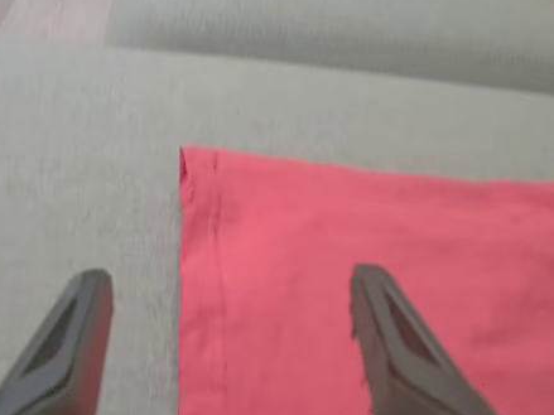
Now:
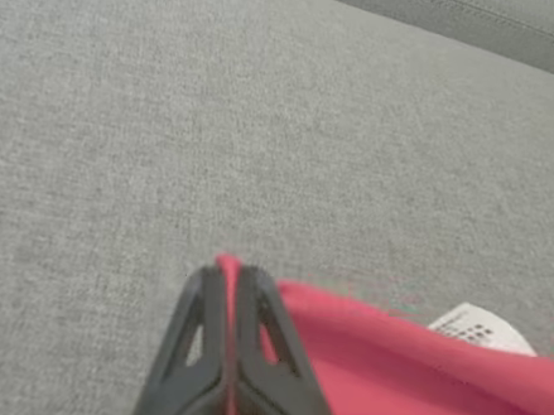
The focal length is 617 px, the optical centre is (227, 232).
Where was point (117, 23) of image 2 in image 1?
[144, 109]
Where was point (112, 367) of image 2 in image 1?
[149, 274]
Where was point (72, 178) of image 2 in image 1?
[123, 194]
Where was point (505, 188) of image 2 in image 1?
[402, 169]
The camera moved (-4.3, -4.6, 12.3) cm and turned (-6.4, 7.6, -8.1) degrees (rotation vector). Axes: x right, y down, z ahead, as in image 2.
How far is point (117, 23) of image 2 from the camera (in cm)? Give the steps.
Same point in image 1: (144, 109)
Lens distortion: small
Corrected for the turn = (144, 109) rotated by (6.4, -7.6, 8.1) degrees = (79, 14)
Disparity in x = 79 − 117 = -38 px
Pixels from centre = 79 − 227 = -148 px
Depth = (focal length × move right − pixels from centre × move ahead) ÷ disparity = (617 × (-4.3) − (-148) × 12.3) ÷ (-38) = (-2653.1 − (-1820.4)) ÷ (-38) = -832.7 ÷ (-38) = 21.9 cm
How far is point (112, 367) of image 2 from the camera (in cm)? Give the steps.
Same point in image 1: (149, 274)
Lens distortion: small
Corrected for the turn = (149, 274) rotated by (6.4, -7.6, 8.1) degrees = (64, 188)
Disparity in y = 188 − 367 = -179 px
Pixels from centre = 188 − 232 = -44 px
Depth = (focal length × move down − pixels from centre × move ahead) ÷ disparity = (617 × (-4.6) − (-44) × 12.3) ÷ (-179) = (-2838.2 − (-541.2)) ÷ (-179) = -2297 ÷ (-179) = 12.8 cm
